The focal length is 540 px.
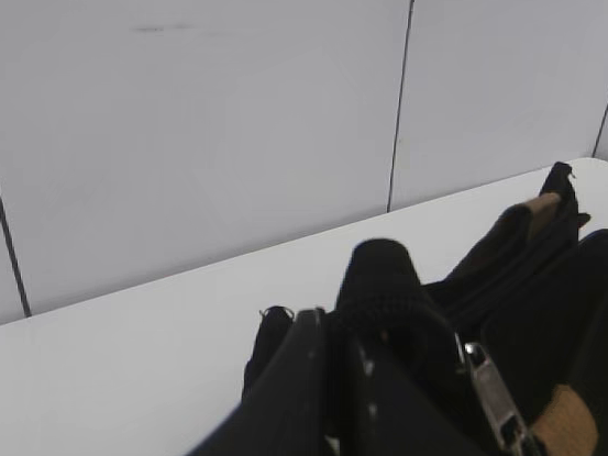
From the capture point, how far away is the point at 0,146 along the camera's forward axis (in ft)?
1.328

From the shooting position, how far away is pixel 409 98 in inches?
22.06

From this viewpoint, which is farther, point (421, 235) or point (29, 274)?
point (421, 235)

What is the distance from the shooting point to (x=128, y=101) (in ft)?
1.406

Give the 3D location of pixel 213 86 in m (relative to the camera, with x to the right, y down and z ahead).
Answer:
(-0.076, -0.120, 0.454)

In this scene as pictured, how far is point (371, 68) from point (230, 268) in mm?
237

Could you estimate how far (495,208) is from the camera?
24.42 inches

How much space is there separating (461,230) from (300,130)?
0.682ft

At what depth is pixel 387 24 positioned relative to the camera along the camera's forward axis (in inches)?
19.88

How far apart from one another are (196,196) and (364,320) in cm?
41.1

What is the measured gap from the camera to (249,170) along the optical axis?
0.510 meters

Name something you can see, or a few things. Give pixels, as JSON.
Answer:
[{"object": "zipper", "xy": [493, 392]}]

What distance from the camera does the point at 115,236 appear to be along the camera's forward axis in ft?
1.578

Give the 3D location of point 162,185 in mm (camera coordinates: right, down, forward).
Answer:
(-124, -38, 476)

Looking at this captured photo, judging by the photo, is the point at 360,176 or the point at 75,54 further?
the point at 360,176

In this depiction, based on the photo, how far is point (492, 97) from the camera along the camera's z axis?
2.024 ft

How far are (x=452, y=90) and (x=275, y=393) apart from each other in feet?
1.824

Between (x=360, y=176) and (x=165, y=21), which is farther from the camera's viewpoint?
(x=360, y=176)
